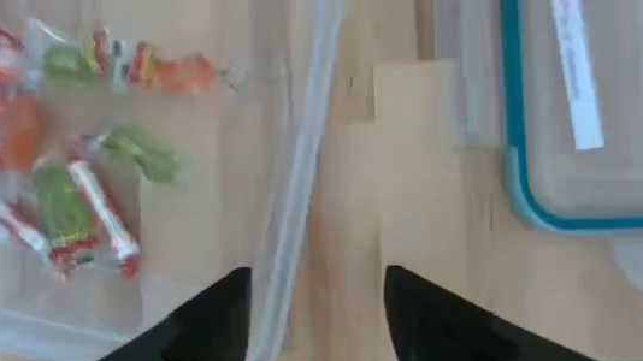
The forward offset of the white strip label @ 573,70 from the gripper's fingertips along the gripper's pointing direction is 11cm.
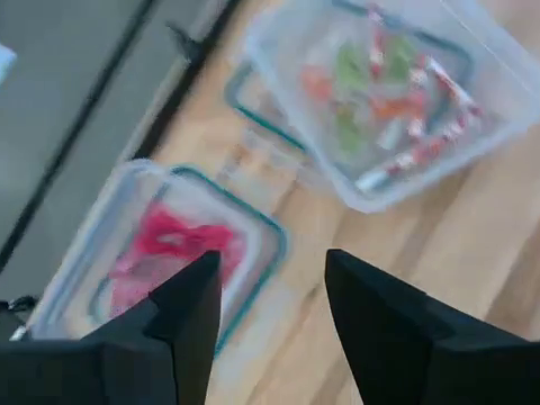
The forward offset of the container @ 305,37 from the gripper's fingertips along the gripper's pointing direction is 39cm.
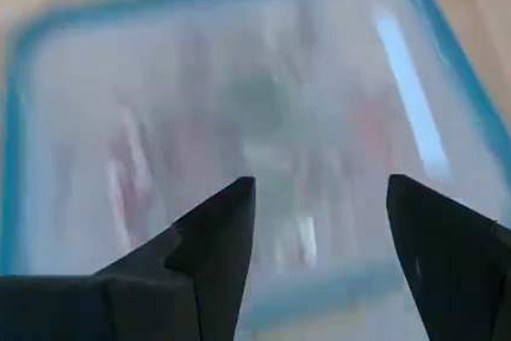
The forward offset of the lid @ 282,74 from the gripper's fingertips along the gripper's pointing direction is 18cm.
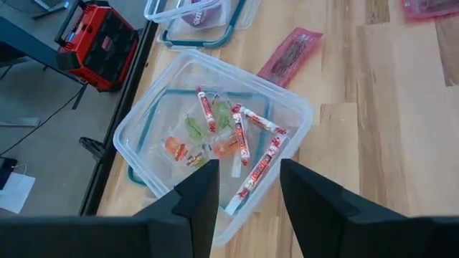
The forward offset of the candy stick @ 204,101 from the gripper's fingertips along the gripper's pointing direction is 27cm.
